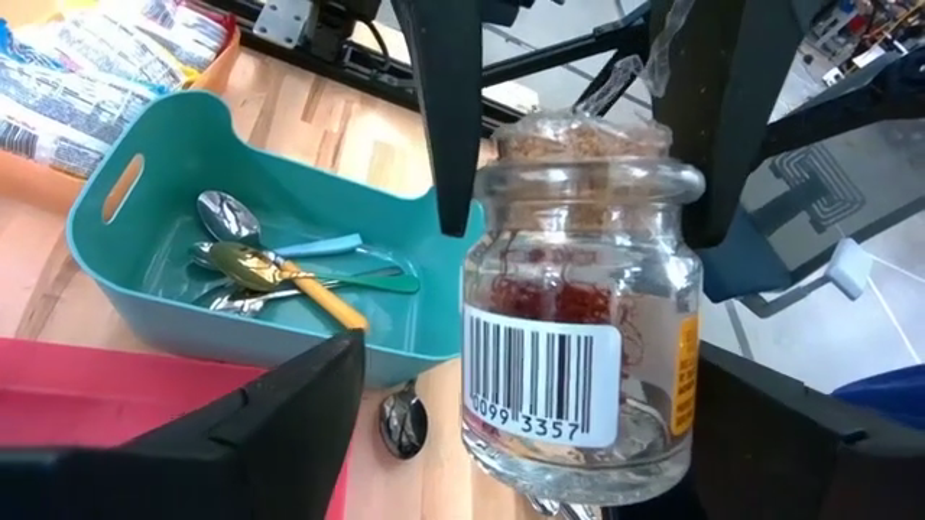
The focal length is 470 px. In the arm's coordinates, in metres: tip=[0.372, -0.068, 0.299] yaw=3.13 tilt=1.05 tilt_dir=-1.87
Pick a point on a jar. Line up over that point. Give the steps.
Jar: at (587, 312)
Where the gripper would land: (509, 346)
Gap right in the image ≈ -0.013 m (measured parallel to the ground, though from here the point appears right of the landing spot)
Gap up in the image ≈ -0.017 m (measured parallel to the ground, though from here the point appears above the landing spot)
Image right, in the arm's axes = (cos(yaw), sin(yaw)) = (cos(3.13), sin(3.13)) = (-1.000, 0.012)
Image up, in the arm's axes = (-sin(yaw), cos(yaw)) = (-0.012, -1.000)
Move = gap right × image right + gap up × image up = -0.013 × (-1.000, 0.012) + (-0.017) × (-0.012, -1.000) = (0.013, 0.017) m
Target = tip + move = (0.372, -0.068) + (0.013, 0.017) = (0.385, -0.051) m
Distance to move = √(0.013² + 0.017²) = 0.021 m
Lined up before the move (within 0.02 m)? 0.021 ≥ 0.02, so no
